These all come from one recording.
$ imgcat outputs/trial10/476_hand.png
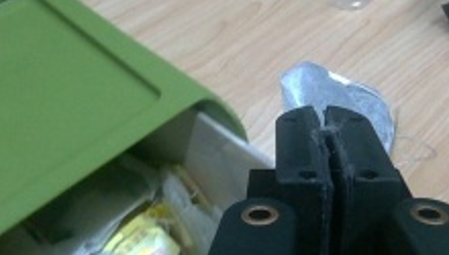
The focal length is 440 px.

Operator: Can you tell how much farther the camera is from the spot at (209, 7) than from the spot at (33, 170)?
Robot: 27.1 cm
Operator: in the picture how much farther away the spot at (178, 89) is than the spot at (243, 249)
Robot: 9.7 cm
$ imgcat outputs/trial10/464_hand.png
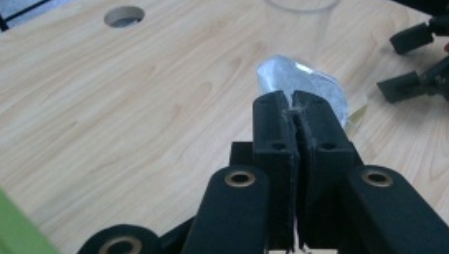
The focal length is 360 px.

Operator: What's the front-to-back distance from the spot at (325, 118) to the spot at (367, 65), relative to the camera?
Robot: 28.3 cm
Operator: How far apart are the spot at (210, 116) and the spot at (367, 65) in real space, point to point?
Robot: 18.1 cm
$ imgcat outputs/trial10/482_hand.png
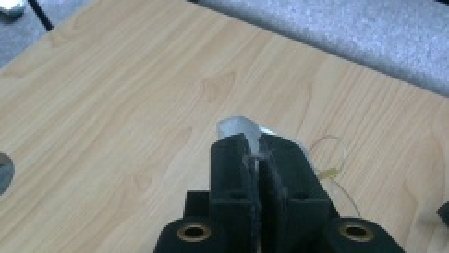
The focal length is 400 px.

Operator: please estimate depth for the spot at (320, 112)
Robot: 31.2 cm
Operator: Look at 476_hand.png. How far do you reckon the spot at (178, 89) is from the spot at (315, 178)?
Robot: 9.2 cm
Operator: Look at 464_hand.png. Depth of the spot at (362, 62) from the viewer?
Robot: 38.0 cm
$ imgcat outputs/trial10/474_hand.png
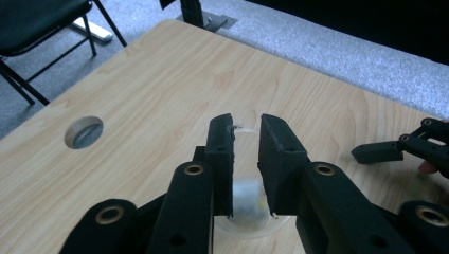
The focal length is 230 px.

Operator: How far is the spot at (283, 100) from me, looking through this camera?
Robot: 29.7 cm
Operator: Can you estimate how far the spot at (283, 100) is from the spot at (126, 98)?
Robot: 21.4 cm
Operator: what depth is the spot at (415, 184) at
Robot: 22.7 cm
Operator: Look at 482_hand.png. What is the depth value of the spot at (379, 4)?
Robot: 136.5 cm
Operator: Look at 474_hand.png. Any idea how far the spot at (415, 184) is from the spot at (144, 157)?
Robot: 28.7 cm
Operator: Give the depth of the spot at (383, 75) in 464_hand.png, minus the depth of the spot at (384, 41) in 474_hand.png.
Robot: -62.2 cm
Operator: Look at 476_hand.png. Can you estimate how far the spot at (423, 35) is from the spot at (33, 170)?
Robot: 33.6 cm
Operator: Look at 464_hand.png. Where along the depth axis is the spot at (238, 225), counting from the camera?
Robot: 6.1 cm
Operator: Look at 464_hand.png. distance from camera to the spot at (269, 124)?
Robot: 9.1 cm
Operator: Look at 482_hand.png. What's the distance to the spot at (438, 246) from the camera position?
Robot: 24.2 cm
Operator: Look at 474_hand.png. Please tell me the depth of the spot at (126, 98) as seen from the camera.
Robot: 31.9 cm
